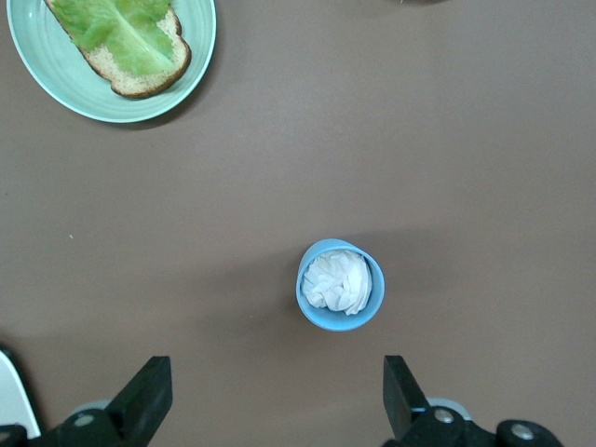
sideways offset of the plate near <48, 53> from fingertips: left: 9.9 inches
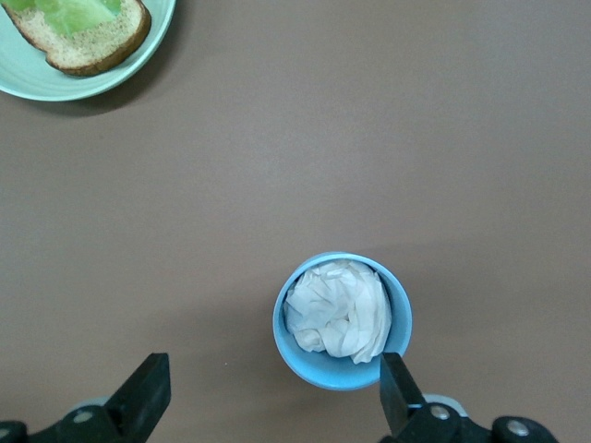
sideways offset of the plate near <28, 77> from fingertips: left: 8.5 inches
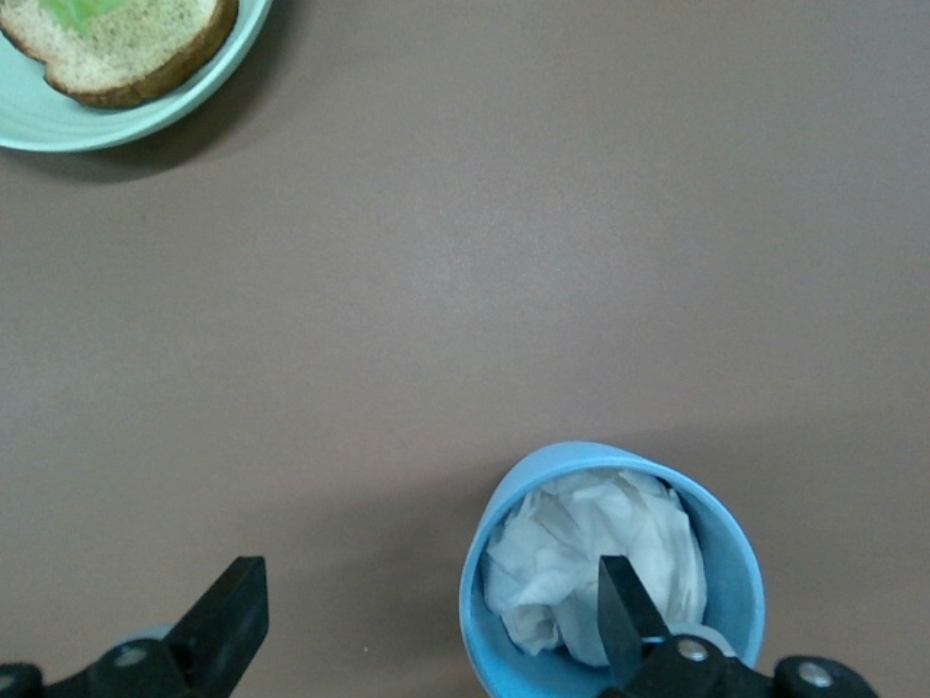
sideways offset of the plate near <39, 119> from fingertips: left: 7.3 inches
